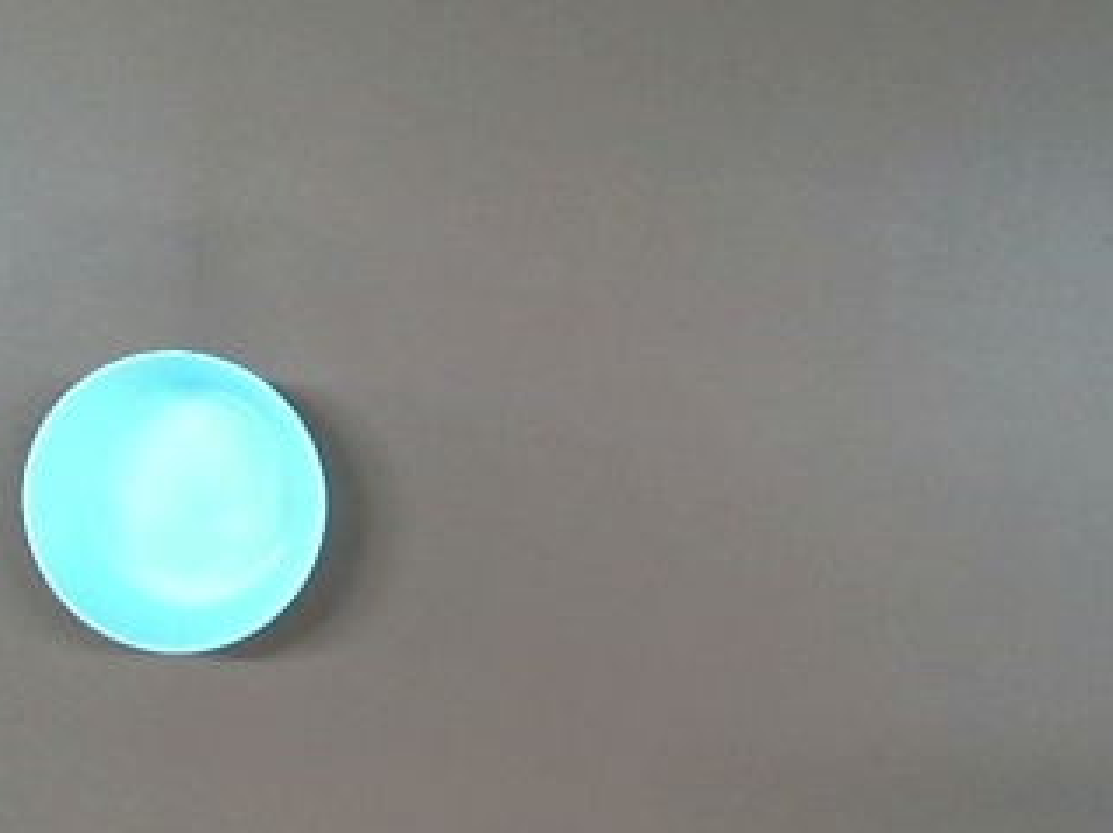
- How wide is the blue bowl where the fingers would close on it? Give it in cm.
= 12
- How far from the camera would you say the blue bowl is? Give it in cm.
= 57
